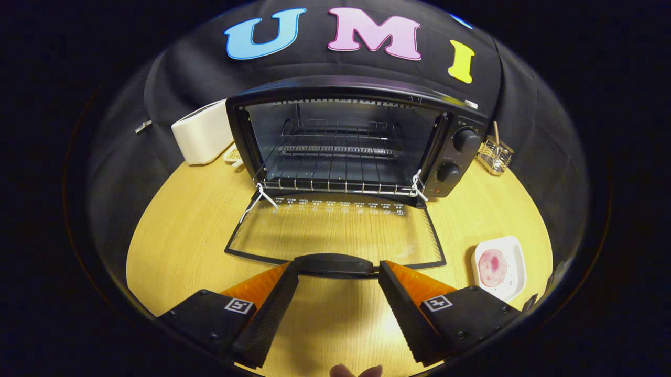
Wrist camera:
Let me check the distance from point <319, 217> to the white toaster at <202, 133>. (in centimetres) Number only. 37
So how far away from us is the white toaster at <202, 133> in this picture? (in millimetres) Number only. 289
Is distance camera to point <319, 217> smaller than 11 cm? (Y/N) N
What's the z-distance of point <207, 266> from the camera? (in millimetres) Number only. 177
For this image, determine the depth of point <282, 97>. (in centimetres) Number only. 14
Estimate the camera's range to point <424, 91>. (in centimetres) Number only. 16
